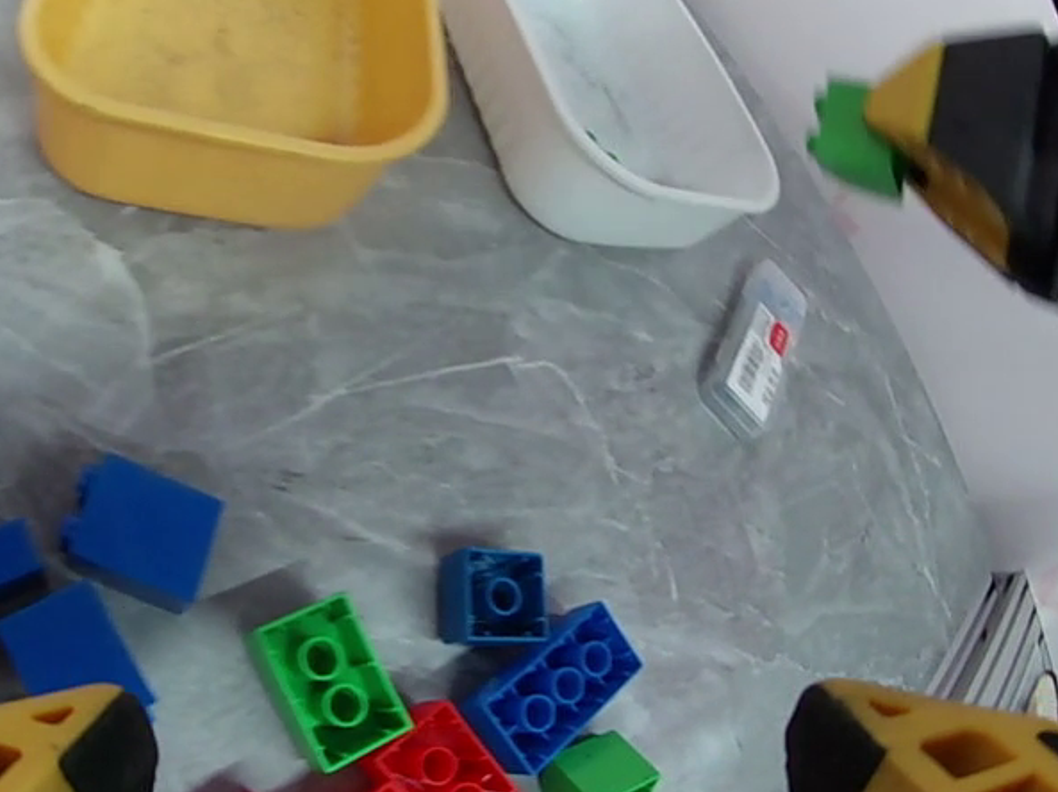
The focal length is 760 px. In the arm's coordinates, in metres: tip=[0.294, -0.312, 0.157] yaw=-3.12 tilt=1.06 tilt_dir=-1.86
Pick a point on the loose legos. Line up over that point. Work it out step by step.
Loose legos: at (496, 698)
Where the gripper would land: (245, 728)
Gap right in the image ≈ 0.076 m
Gap up in the image ≈ 0.014 m
Image right, in the arm's axes = (cos(yaw), sin(yaw)) = (cos(-3.12), sin(-3.12)) = (-1.000, -0.022)
Image up, in the arm's axes = (-sin(yaw), cos(yaw)) = (0.022, -1.000)
Move = gap right × image right + gap up × image up = 0.076 × (-1.000, -0.022) + 0.014 × (0.022, -1.000) = (-0.076, -0.016) m
Target = tip + move = (0.294, -0.312) + (-0.076, -0.016) = (0.218, -0.328) m
Length of the move = √((-0.076)² + (-0.016)²) = 0.078 m
Lined up before the move (within 0.02 m)? 0.078 ≥ 0.02, so no
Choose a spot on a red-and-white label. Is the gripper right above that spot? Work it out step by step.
Red-and-white label: at (755, 348)
Where the gripper would land: (245, 728)
Gap right in the image ≈ 0.242 m
Gap up in the image ≈ 0.193 m
Image right, in the arm's axes = (cos(yaw), sin(yaw)) = (cos(-3.12), sin(-3.12)) = (-1.000, -0.022)
Image up, in the arm's axes = (-sin(yaw), cos(yaw)) = (0.022, -1.000)
Move = gap right × image right + gap up × image up = 0.242 × (-1.000, -0.022) + 0.193 × (0.022, -1.000) = (-0.238, -0.198) m
Target = tip + move = (0.294, -0.312) + (-0.238, -0.198) = (0.056, -0.510) m
Length of the move = √((-0.238)² + (-0.198)²) = 0.310 m
Lined up (within 0.02 m)? 0.310 ≥ 0.02, so no
